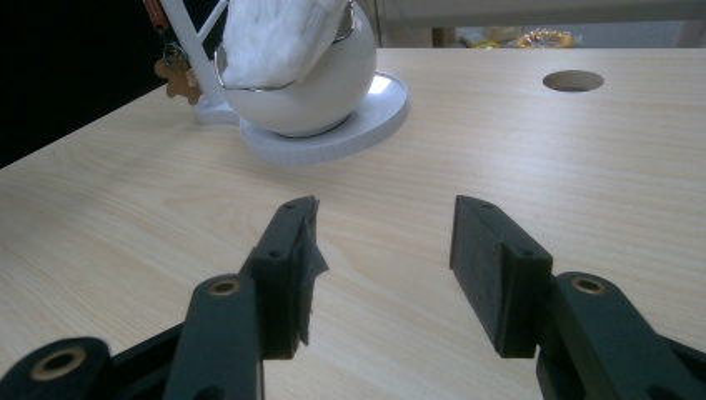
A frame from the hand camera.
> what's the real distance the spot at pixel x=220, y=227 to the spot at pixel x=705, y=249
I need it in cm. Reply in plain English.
The segment joining the spot at pixel x=220, y=227 and the spot at pixel x=705, y=249 has a length of 29.0 cm.
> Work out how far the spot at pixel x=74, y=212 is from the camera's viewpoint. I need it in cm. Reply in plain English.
The estimated depth of the spot at pixel x=74, y=212 from the camera is 32.1 cm.
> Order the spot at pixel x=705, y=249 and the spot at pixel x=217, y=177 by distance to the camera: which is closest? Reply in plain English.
Looking at the spot at pixel x=705, y=249 and the spot at pixel x=217, y=177, what sits nearer the lens is the spot at pixel x=705, y=249.
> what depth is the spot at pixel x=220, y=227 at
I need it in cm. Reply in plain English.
The estimated depth of the spot at pixel x=220, y=227 from the camera is 26.7 cm.
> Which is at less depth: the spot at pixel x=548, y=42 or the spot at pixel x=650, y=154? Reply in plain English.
In this photo, of the spot at pixel x=548, y=42 and the spot at pixel x=650, y=154, the one closer to the camera is the spot at pixel x=650, y=154.
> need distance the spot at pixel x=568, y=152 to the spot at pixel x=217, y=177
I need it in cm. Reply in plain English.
The distance from the spot at pixel x=568, y=152 to the spot at pixel x=217, y=177 is 28.3 cm.
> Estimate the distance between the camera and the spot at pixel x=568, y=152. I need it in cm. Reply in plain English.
Relative to the camera, the spot at pixel x=568, y=152 sits at a depth of 26.0 cm.
